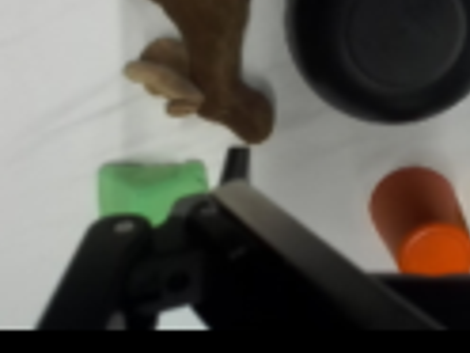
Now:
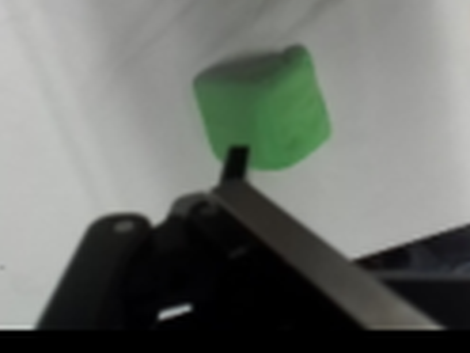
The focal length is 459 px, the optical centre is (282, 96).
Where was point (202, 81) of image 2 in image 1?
[105, 169]
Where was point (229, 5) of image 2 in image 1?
[148, 117]
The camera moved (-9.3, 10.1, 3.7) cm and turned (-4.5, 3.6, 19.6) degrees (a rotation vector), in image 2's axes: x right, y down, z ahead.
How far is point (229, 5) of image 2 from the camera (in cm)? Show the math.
Same point in image 1: (148, 117)
Lens distortion: small
Without the rotation = (148, 117) rotated by (4.5, -3.6, -19.6) degrees = (126, 131)
Disparity in y = 131 - 5 = 126 px
Pixels from centre = 131 - 96 = 35 px
Depth = (focal length * move down - pixels from centre * move ahead) / disparity = (459 * 10.1 - 35 * 3.7) / 126 = (4635.9 - 129.5) / 126 = 4506.4 / 126 = 35.8 cm
